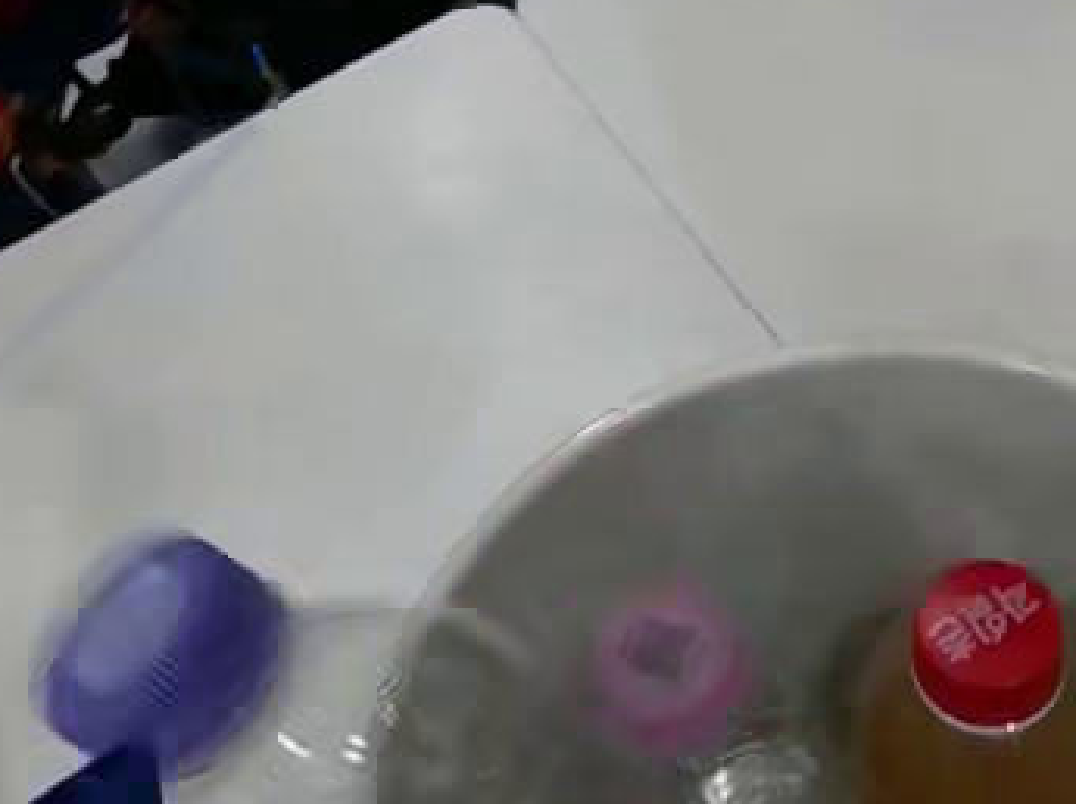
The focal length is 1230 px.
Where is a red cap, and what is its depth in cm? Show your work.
Pixel: (990, 643)
Endpoints: (987, 562), (987, 733)
Apparent size = 733 - 562 = 171 px
Real size ≈ 3.7 cm
Distance = focal length × real size / apparent size = 1230 × 3.7 / 171 = 26.6 cm
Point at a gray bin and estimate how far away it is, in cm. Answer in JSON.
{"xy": [815, 437], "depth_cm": 30.7}
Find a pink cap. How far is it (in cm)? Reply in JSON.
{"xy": [662, 662], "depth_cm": 26.7}
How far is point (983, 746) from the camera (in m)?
0.27
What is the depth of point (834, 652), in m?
0.36
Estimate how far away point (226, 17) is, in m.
1.32
